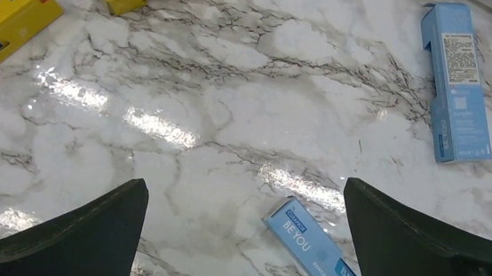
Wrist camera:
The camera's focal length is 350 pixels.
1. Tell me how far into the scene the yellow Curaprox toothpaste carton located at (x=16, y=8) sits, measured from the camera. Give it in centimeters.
29.8 cm
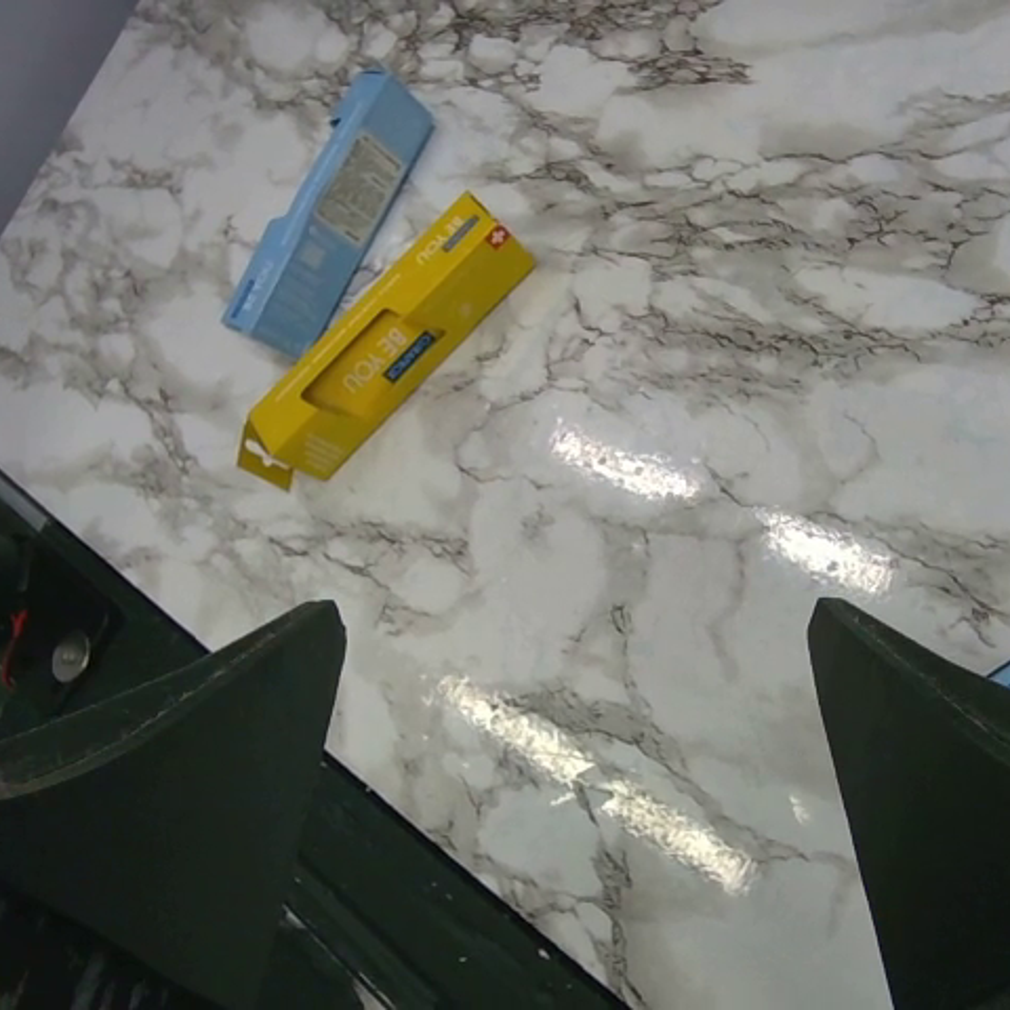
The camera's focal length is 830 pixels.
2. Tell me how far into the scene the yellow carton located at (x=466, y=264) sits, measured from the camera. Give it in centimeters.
38.8 cm
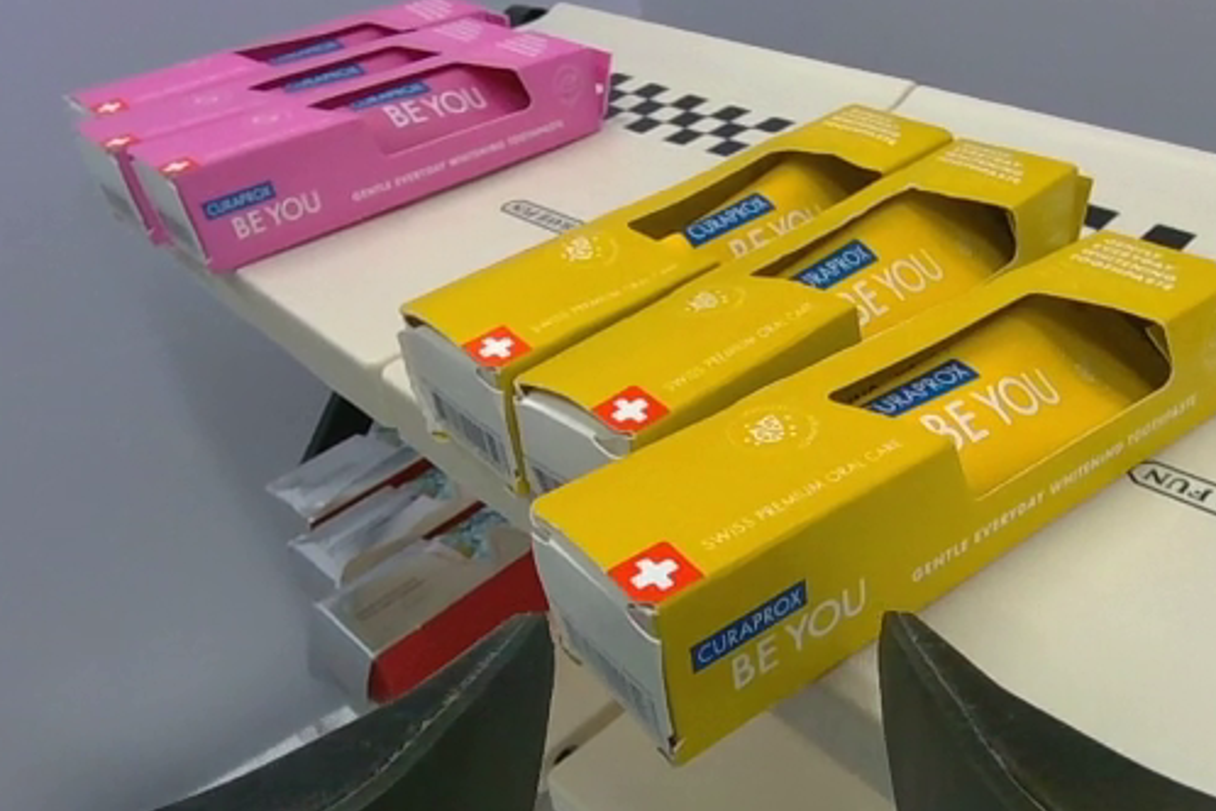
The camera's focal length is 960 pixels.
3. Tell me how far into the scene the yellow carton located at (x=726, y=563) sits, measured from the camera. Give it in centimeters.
13.9 cm
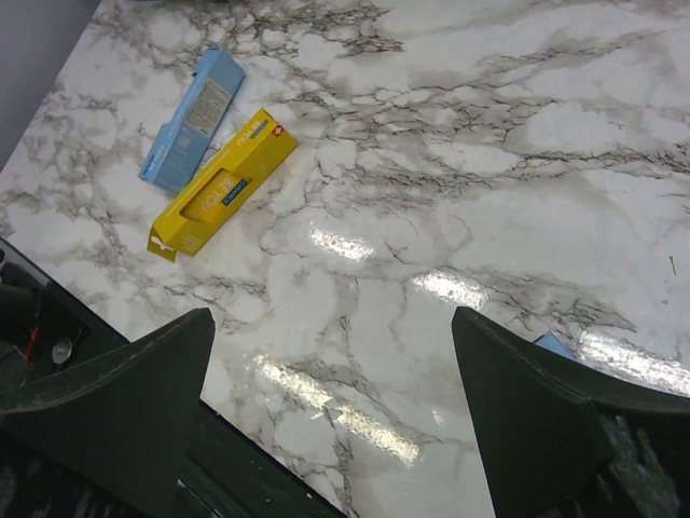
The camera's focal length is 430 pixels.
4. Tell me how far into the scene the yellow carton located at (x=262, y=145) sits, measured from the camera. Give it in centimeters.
39.3 cm
